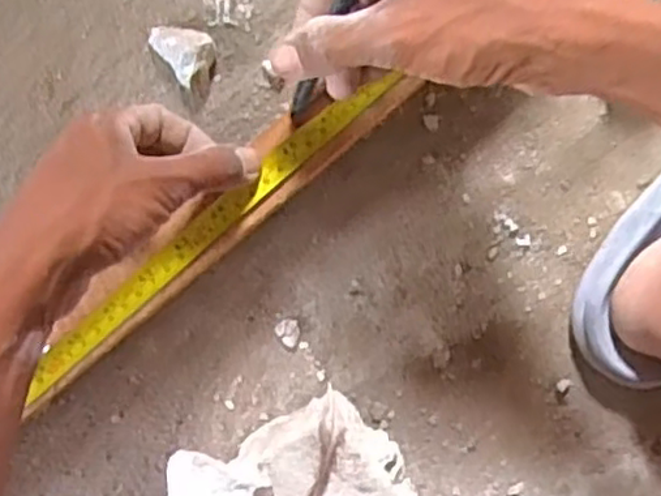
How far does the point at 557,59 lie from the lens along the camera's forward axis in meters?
0.321

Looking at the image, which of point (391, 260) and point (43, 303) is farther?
point (391, 260)

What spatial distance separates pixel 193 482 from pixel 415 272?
7.39 inches

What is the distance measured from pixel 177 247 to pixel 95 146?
77 millimetres

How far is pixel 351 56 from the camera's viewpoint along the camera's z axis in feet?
1.171

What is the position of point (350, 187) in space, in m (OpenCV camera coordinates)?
(0.012, -0.037, 0.494)

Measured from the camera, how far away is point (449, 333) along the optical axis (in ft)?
1.627

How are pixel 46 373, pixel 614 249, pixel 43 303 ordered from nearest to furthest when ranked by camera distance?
pixel 43 303
pixel 46 373
pixel 614 249

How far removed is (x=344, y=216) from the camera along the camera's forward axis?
0.493m

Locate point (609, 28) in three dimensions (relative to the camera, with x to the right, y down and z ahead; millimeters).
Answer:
(103, -81, 304)

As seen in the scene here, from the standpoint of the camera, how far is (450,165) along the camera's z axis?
49.6 centimetres

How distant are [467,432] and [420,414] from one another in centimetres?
3.0

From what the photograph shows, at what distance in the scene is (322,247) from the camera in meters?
0.492

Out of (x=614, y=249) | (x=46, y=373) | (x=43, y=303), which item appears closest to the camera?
(x=43, y=303)

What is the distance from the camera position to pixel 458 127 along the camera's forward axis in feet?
1.624

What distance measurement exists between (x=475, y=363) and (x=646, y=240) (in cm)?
12.1

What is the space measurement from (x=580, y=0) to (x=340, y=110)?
145 mm

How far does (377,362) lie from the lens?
19.40 inches

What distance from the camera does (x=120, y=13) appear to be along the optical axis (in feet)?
1.573

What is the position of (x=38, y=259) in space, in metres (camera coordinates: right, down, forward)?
(-0.120, 0.005, 0.326)

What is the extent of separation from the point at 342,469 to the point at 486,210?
18.5 cm

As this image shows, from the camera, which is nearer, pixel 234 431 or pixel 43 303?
pixel 43 303
